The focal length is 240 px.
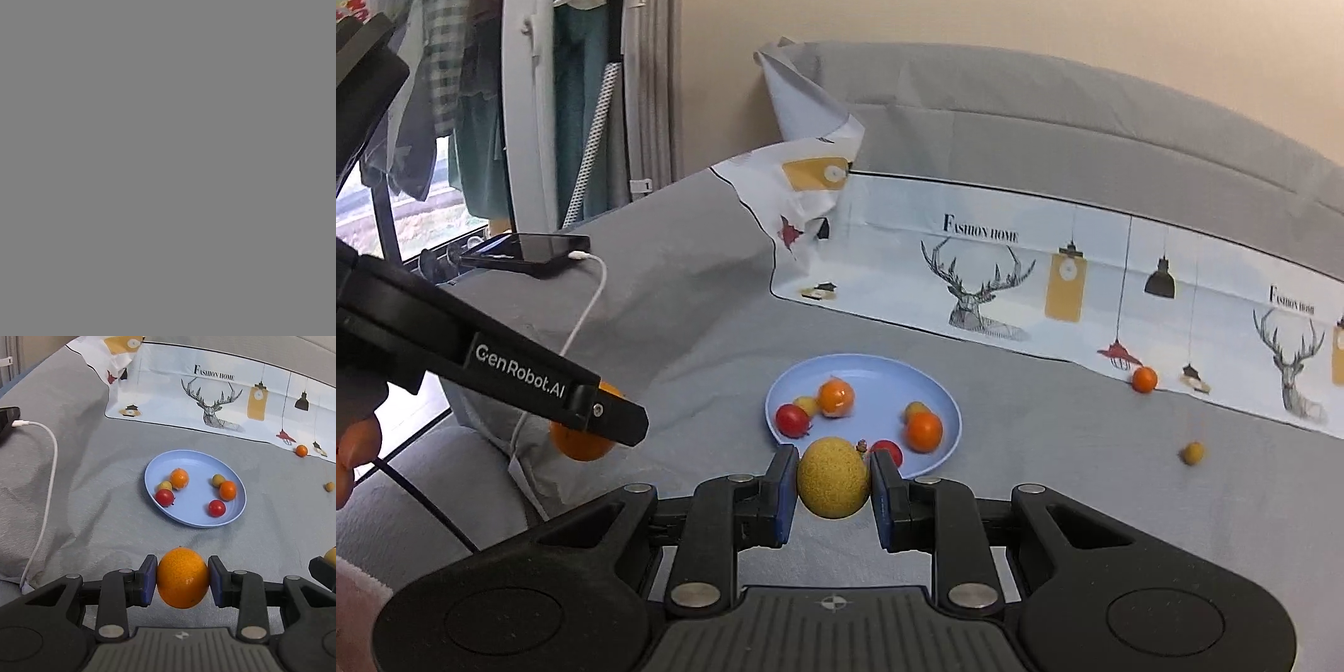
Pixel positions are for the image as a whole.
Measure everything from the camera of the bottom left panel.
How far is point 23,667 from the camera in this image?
0.04 meters

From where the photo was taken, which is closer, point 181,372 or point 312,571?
point 312,571

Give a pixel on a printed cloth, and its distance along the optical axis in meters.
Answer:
[224, 395], 0.687 meters

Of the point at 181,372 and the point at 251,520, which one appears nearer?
the point at 251,520

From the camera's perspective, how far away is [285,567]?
14.90 inches

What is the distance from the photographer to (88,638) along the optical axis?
5.7 centimetres

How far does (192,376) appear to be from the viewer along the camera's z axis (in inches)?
25.93

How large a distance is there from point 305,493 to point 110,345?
2.066 ft

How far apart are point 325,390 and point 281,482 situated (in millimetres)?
450

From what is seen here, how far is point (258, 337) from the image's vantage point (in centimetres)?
57.2

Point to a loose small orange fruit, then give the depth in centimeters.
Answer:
(301, 450), 61.8 centimeters

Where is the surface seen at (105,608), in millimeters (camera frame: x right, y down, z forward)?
(-21, 35, 73)

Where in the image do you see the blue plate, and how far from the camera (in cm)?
[188, 461], 50.9 cm

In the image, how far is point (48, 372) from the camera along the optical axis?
14.45 inches

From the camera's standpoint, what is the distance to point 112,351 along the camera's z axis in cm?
54.1

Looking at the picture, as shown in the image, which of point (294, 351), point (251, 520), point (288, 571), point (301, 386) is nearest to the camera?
point (288, 571)

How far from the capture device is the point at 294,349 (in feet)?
1.90

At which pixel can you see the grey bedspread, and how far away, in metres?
(272, 513), 0.461 metres

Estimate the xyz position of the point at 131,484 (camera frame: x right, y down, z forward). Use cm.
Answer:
(-6.7, -3.5, 44.3)

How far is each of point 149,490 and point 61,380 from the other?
0.892 feet

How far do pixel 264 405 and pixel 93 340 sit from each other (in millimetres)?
551
